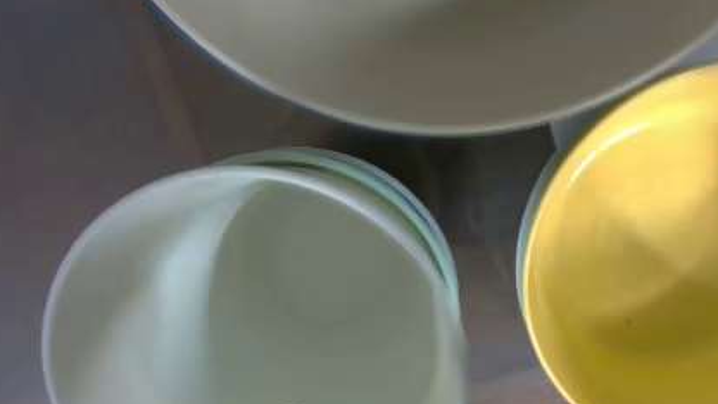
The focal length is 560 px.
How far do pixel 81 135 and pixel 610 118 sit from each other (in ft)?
0.67

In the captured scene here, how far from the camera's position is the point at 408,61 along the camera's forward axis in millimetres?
181

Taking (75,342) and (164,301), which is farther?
(164,301)

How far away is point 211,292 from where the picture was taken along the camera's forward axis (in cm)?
21.6

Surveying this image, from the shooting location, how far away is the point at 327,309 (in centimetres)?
23.7

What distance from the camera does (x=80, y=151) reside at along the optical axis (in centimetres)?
24.5

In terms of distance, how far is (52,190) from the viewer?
0.25 m

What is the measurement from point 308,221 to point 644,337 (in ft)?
0.46

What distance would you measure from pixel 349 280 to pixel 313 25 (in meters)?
0.10

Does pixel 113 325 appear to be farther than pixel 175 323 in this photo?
No

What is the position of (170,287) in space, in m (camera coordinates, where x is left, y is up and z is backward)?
(0.063, -0.029, -0.198)

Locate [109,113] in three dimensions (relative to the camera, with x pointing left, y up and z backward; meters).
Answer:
(0.098, 0.035, -0.240)

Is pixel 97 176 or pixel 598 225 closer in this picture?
pixel 598 225

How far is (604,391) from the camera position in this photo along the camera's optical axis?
0.17 metres

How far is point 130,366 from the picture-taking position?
0.18 meters

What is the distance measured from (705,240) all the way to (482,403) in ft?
0.38

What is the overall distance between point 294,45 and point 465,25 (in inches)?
2.24

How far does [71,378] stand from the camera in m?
0.16

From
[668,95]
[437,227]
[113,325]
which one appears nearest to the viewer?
[668,95]

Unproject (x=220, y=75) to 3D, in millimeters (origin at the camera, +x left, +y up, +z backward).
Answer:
(53, 49, -231)

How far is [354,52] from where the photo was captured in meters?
0.18

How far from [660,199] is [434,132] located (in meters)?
0.10

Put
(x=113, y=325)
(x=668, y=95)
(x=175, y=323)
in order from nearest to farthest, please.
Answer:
(x=668, y=95) < (x=113, y=325) < (x=175, y=323)
